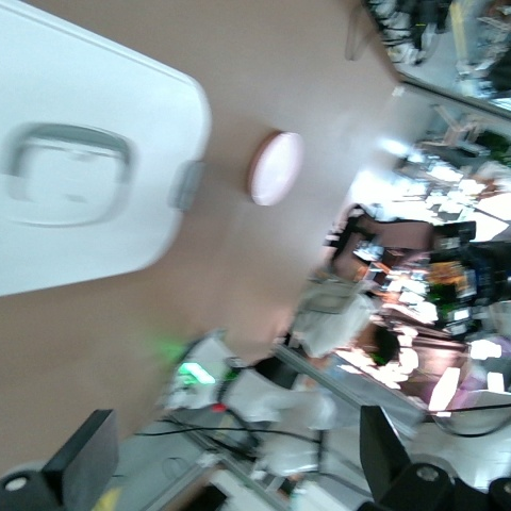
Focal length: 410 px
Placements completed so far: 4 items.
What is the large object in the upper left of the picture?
It is a white, rounded-corner object resembling a plastic container or lid, with a grey handle-like feature.
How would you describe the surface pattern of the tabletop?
The tabletop appears to be a plain tan colour with no distinct pattern.
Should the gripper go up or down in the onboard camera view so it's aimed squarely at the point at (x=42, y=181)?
up
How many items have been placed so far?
4 items.
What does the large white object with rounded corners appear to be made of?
Plastic.
